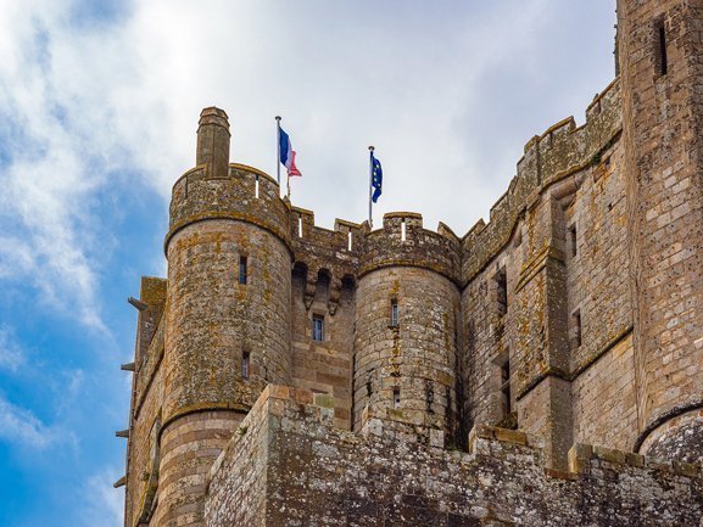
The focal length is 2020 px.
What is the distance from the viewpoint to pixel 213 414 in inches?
1362

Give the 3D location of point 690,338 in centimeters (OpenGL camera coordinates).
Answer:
(463, -103, -2764)

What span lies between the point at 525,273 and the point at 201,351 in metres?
5.88

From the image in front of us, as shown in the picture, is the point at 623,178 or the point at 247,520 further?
the point at 623,178

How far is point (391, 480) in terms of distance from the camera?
24.3m

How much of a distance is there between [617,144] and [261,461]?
12194 mm

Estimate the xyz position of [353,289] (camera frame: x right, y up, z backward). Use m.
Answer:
(0.05, -0.49, -39.06)

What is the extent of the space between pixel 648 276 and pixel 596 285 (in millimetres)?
4834

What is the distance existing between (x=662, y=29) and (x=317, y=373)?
34.3 ft

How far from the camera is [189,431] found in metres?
34.6

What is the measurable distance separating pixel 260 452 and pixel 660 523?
5110 millimetres

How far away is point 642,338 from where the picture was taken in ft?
94.6

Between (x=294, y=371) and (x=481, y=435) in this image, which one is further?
(x=294, y=371)

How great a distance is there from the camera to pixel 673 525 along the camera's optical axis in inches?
992

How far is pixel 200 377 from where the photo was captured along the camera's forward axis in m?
35.0

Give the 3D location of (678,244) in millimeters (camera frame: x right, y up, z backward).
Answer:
(4603, 275, -28504)

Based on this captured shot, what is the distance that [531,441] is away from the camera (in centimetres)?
2522

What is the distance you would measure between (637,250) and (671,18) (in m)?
3.69

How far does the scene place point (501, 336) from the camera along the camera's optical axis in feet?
121

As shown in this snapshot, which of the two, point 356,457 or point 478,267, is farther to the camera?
point 478,267

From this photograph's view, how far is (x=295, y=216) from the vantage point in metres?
39.0
